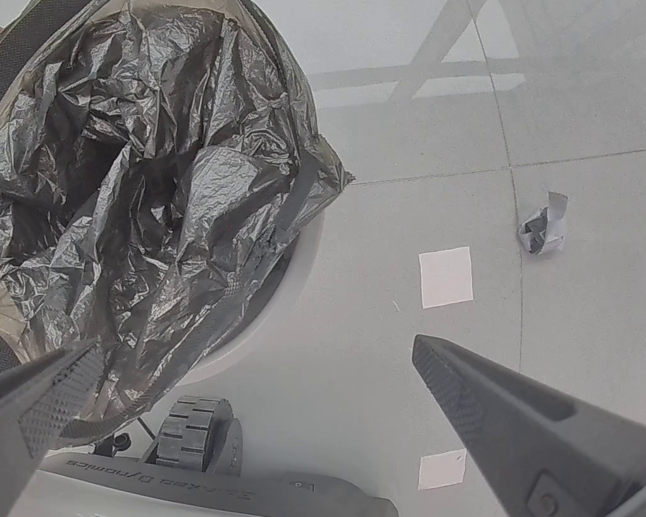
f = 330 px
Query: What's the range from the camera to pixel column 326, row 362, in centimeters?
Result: 41.9
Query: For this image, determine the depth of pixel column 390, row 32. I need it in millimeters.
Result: 364
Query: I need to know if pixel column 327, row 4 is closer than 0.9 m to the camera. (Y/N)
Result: Y
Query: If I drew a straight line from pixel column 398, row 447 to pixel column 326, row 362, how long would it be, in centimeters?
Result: 16.8
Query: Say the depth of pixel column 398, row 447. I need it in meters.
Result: 0.439
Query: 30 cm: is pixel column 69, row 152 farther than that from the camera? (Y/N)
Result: N
